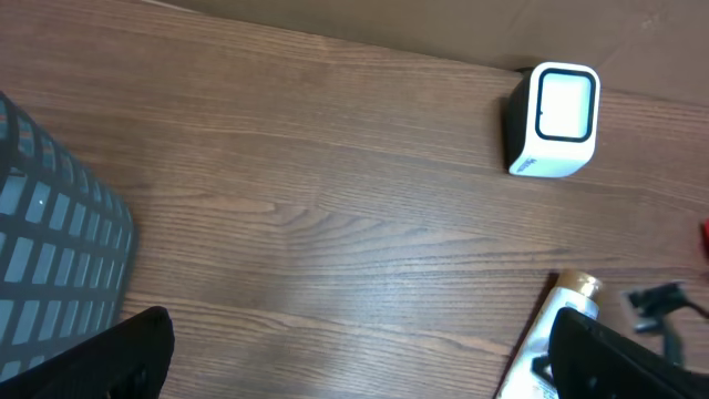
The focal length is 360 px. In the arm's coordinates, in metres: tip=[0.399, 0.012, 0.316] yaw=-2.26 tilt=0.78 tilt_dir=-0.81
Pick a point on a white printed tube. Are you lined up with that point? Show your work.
White printed tube: at (527, 370)
Spot straight below the gripper: (318, 319)
Error right in the image: about 0.228 m
Error up in the image: about -0.052 m
Image right, in the arm's axes = (cos(yaw), sin(yaw)) = (cos(-2.26), sin(-2.26)) = (-0.636, -0.772)
Image up, in the arm's axes = (-sin(yaw), cos(yaw)) = (0.772, -0.636)
Move = error right * image right + error up * image up = 0.228 * (-0.636, -0.772) + (-0.052) * (0.772, -0.636) = (-0.185, -0.143) m
New position = tip + move = (0.399, 0.012) + (-0.185, -0.143) = (0.214, -0.131) m
Distance to move = sqrt((-0.185)^2 + (-0.143)^2) = 0.234 m
Lined up (within 0.02 m)? 0.234 >= 0.02, so no
